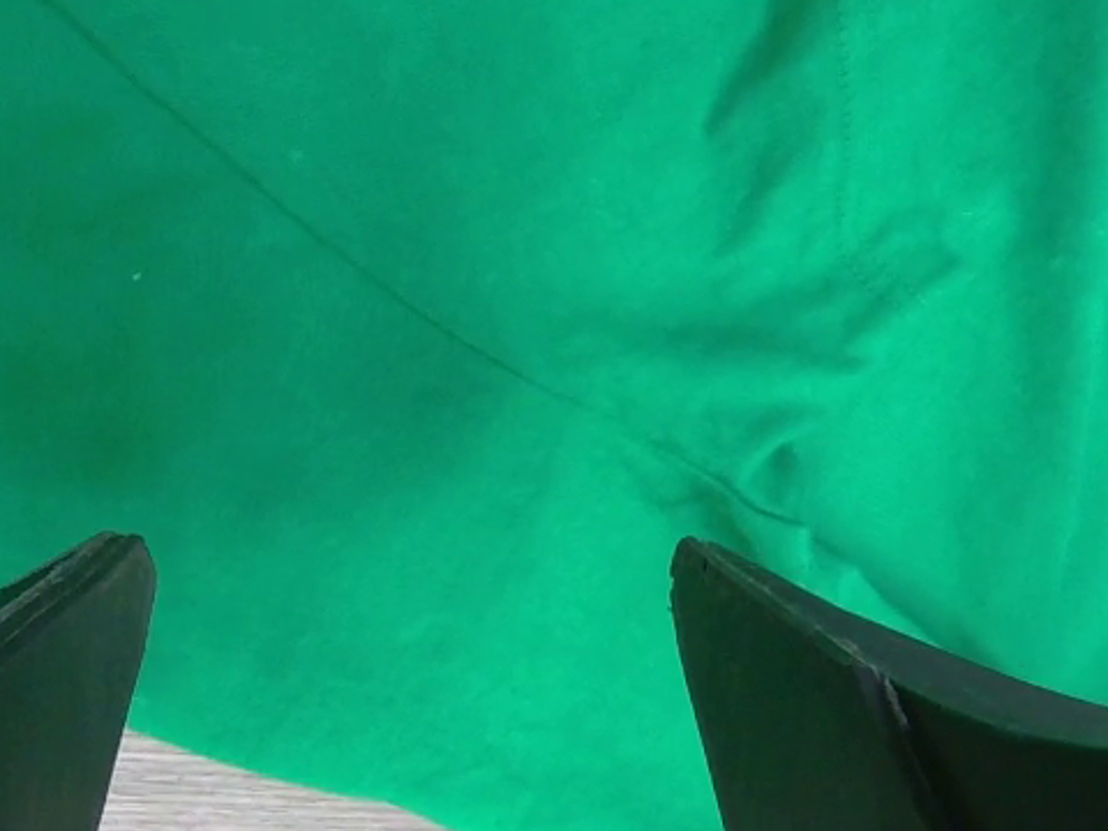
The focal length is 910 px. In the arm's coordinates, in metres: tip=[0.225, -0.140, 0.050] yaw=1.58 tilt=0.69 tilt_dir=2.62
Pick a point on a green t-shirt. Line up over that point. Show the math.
Green t-shirt: pixel (414, 255)
Going straight down, the gripper lands at: (344, 496)
Error right in the image ≈ 0.014 m
Error up in the image ≈ 0.046 m
Image right, in the arm's axes = (cos(yaw), sin(yaw)) = (cos(1.58), sin(1.58)) = (-0.009, 1.000)
Image up, in the arm's axes = (-sin(yaw), cos(yaw)) = (-1.000, -0.009)
Move = error right × image right + error up × image up = 0.014 × (-0.009, 1.000) + 0.046 × (-1.000, -0.009) = (-0.046, 0.014) m
Target = tip + move = (0.225, -0.140) + (-0.046, 0.014) = (0.179, -0.126) m
Length of the move = √((-0.046)² + 0.014²) = 0.048 m
Lined up before the move (within 0.02 m)? 0.048 ≥ 0.02, so no
